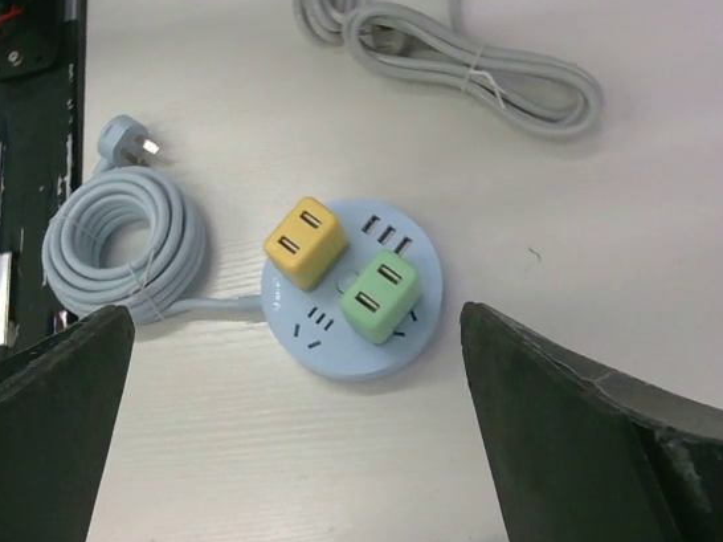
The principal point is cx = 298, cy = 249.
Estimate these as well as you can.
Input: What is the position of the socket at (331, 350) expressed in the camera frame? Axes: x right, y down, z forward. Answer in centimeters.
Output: (1.9, 5.8, 32.8)
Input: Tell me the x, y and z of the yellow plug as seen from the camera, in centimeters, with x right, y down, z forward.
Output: (0.5, -0.4, 30.3)
